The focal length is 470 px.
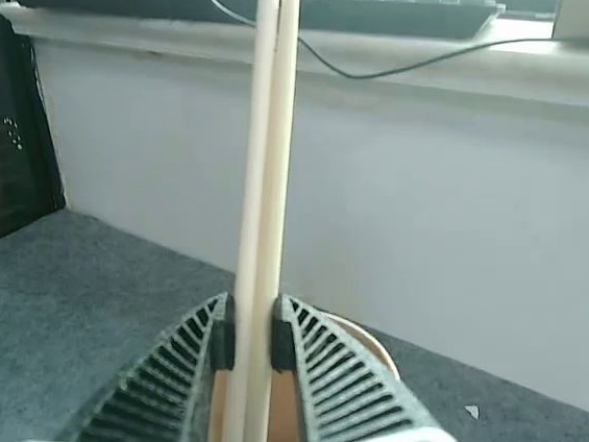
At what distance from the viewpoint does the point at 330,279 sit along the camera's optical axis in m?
0.457

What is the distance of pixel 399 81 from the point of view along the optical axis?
31.9 cm

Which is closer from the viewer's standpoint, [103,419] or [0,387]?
[103,419]

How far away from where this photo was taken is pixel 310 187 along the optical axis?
1.396ft

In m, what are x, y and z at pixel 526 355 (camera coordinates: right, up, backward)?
(0.184, -0.107, -0.377)

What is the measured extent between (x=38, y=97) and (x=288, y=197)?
366mm

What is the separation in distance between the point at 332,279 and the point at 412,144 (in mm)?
162

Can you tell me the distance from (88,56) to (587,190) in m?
0.494

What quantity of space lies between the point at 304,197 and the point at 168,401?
35.2 centimetres

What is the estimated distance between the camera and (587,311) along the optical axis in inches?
13.30

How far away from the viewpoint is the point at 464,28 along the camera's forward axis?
28.9 centimetres

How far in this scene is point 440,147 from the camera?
0.345 meters

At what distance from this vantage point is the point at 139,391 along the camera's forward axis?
0.090 meters

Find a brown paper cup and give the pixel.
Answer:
[368,346]

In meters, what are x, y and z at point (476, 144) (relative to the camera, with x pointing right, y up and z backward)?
(0.128, 0.054, -0.330)

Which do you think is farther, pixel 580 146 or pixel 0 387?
pixel 0 387

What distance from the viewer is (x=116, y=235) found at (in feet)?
1.983
